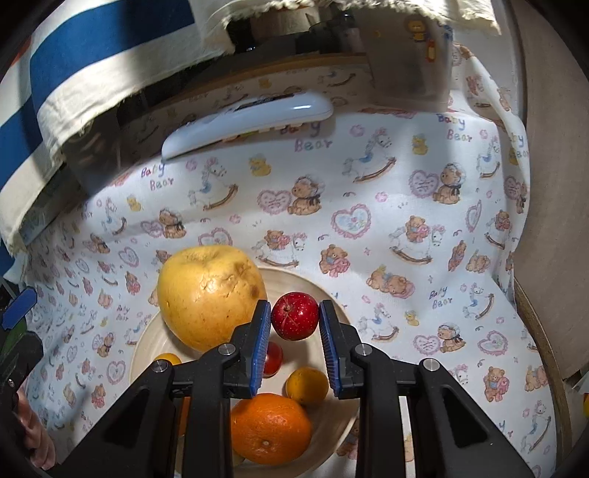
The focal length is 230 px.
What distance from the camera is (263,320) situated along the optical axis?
0.099 m

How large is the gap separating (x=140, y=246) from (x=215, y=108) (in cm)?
18.7

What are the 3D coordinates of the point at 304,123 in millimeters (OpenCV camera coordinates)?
(7, -88, 143)

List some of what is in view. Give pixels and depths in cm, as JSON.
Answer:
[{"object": "small red apple", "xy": [294, 315], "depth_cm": 11.0}, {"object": "bowl", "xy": [141, 353], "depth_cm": 15.7}, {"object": "red fruit", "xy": [274, 359], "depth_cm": 15.1}, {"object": "big yellow apple", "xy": [209, 294], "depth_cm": 13.2}, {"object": "large orange", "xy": [270, 428], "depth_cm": 9.0}, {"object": "white remote", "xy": [250, 122], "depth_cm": 13.3}]

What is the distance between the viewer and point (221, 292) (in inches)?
5.31

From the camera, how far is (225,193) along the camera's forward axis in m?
0.177

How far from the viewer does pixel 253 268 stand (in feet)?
0.535

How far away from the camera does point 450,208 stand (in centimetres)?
16.6

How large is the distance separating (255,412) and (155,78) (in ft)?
0.847

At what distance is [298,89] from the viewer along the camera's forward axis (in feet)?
0.698

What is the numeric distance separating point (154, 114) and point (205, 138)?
192 millimetres

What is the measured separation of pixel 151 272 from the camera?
241 mm

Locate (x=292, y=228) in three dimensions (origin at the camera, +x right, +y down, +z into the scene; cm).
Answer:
(-0.1, -1.8, 20.5)

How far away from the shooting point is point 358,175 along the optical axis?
0.171 metres

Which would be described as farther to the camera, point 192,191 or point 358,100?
point 358,100

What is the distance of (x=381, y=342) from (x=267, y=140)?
184 millimetres

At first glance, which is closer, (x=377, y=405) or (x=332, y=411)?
(x=377, y=405)

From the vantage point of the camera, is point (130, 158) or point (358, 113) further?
point (130, 158)
